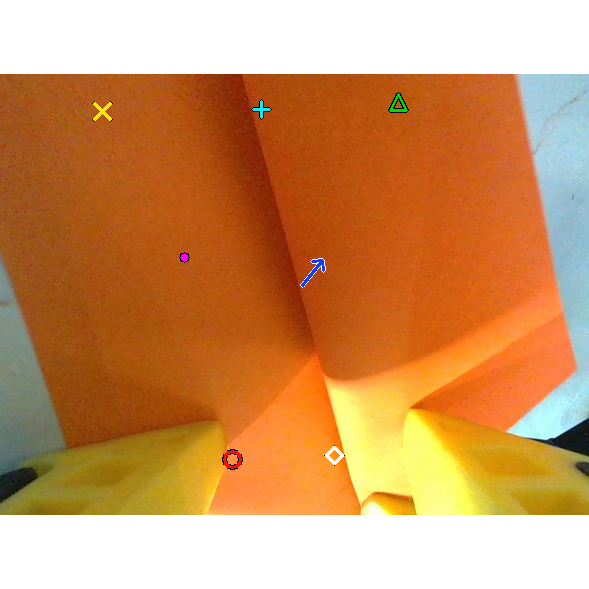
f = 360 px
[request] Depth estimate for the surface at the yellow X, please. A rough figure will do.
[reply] Roughly 6 cm from the viewpoint.
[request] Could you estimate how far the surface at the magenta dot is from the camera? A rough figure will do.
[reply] Roughly 7 cm from the viewpoint.
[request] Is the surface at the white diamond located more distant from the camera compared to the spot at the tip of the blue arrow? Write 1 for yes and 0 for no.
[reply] 1
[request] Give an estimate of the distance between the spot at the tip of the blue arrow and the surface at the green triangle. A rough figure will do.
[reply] approx 4 cm
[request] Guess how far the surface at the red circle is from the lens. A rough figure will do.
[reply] The surface at the red circle sits about 9 cm away.
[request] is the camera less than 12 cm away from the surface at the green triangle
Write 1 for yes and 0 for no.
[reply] 1
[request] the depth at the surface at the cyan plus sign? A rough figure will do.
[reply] That's 7 cm.
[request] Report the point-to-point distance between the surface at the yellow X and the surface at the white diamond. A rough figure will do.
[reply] ~11 cm
